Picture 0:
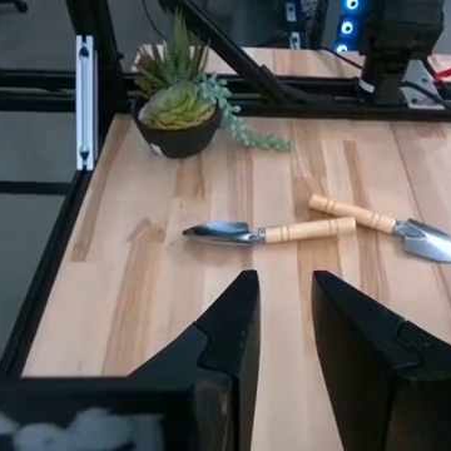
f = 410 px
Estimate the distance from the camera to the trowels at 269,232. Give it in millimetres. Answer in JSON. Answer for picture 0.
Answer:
{"estimate_mm": 412}
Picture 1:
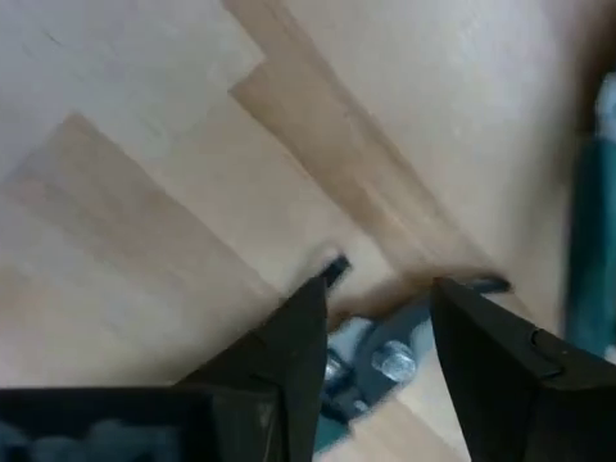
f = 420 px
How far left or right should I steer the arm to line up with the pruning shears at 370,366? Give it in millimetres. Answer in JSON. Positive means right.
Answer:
{"right_mm": -3}
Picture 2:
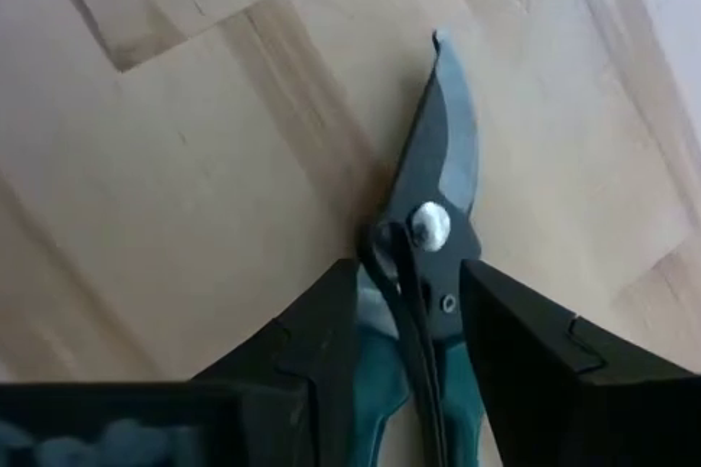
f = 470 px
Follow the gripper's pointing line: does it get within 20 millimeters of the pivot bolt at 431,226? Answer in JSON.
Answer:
{"estimate": true}
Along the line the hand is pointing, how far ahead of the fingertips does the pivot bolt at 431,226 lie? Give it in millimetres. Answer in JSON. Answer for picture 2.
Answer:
{"estimate_mm": 12}
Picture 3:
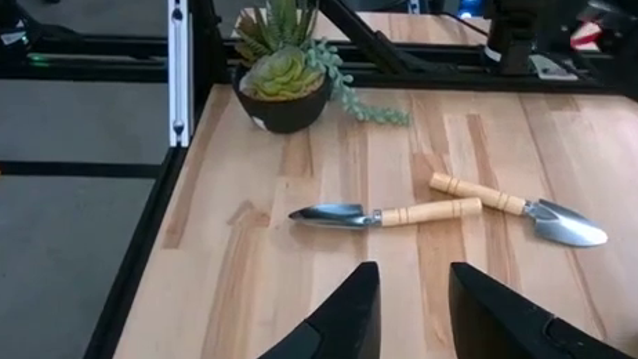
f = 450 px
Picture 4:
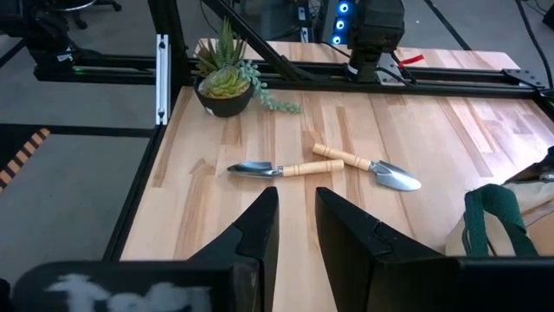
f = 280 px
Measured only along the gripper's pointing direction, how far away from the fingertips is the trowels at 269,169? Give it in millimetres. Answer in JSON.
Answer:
{"estimate_mm": 291}
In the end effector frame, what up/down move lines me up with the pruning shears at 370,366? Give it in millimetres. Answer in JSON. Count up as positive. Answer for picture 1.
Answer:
{"up_mm": -38}
